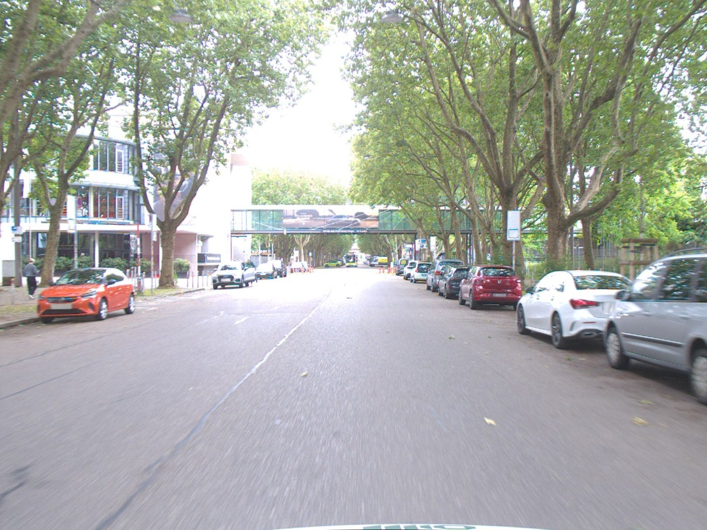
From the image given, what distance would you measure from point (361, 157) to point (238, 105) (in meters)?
12.3

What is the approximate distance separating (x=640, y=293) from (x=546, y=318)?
4024 millimetres

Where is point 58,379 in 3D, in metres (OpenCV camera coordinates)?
(-3.93, 1.46, 9.70)

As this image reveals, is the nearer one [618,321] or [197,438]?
[197,438]

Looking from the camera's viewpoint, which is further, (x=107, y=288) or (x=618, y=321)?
(x=107, y=288)

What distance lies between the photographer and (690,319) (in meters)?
8.43

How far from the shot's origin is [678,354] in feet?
28.6

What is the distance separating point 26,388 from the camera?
9014 mm

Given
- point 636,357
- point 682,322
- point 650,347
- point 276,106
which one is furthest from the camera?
point 276,106

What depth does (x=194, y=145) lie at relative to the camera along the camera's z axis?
152 ft

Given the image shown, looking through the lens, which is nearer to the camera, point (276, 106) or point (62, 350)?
point (62, 350)

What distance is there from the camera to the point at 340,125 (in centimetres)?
4269

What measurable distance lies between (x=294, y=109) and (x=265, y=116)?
394cm

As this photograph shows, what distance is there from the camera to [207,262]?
76.2m

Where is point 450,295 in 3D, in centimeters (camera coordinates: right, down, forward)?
(423, 128, 3106)

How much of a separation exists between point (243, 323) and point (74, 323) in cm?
533

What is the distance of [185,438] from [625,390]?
553cm

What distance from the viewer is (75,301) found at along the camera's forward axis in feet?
64.9

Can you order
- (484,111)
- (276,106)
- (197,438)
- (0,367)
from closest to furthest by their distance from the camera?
1. (197,438)
2. (0,367)
3. (484,111)
4. (276,106)

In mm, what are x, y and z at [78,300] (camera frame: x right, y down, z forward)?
(-7434, 932, 19668)

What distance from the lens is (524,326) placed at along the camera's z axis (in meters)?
16.1

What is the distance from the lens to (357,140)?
5123 cm

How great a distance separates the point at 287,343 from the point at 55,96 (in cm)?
3035
